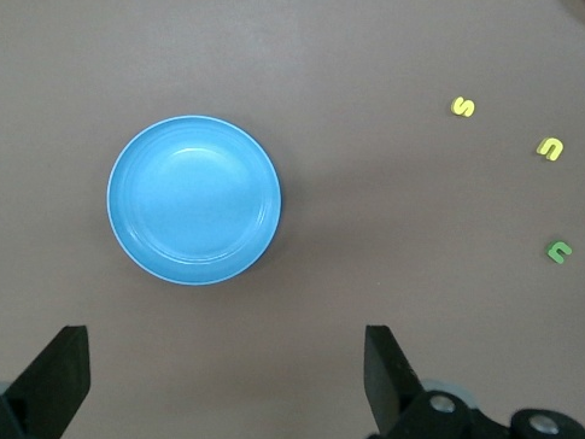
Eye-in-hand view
Please work out how wide the blue plate at (194, 194) is. (Unit: millimetres) Just the number. 198
Tell me the distance between the camera and the blue plate at (194, 194). (Unit: millimetres) Just the number. 549
